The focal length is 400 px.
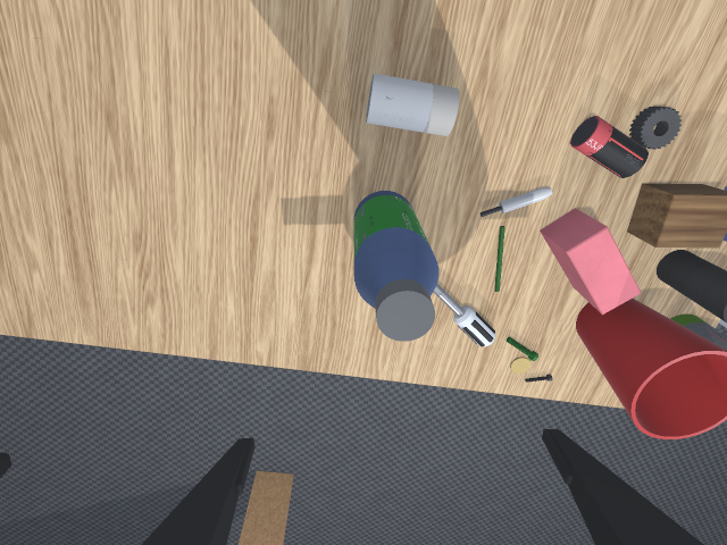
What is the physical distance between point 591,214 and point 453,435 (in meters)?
1.473

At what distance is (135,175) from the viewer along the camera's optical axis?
32.3 centimetres

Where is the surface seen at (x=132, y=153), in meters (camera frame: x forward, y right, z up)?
(0.316, -0.181, 0.093)

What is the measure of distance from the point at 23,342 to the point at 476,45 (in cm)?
171.4

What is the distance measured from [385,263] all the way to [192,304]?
0.232 metres

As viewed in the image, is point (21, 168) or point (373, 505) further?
point (373, 505)

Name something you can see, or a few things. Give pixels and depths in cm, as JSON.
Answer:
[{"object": "screwdriver", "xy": [468, 320], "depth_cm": 36.5}, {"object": "bolt", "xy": [523, 349], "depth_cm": 39.7}, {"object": "battery", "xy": [412, 105], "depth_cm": 27.5}, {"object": "block", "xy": [591, 260], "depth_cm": 30.9}, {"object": "plug", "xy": [520, 201], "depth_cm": 33.0}, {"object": "bottle", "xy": [394, 266], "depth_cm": 22.0}]

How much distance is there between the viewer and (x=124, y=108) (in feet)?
0.989

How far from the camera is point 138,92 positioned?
29.7 centimetres

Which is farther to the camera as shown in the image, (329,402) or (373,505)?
(373,505)

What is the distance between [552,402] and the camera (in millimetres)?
1562

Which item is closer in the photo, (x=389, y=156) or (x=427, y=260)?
(x=427, y=260)

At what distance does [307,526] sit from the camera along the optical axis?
185.3cm

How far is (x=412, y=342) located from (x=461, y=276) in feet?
0.273

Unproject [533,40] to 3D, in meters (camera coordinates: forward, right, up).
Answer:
(0.289, 0.122, 0.167)

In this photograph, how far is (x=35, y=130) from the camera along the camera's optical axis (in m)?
0.306

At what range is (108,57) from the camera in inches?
11.29

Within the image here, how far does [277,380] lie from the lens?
1.485m
